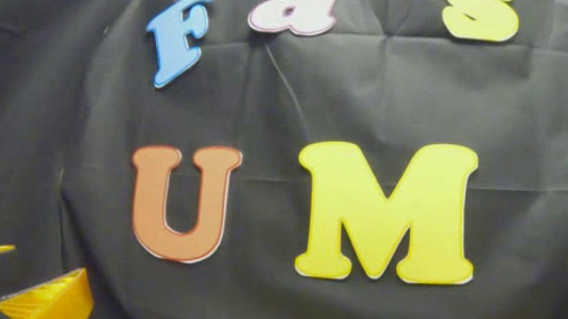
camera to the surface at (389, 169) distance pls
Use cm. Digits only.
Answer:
50.8
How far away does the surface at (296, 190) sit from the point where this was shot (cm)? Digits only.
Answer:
54.7
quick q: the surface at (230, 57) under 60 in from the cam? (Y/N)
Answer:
Y
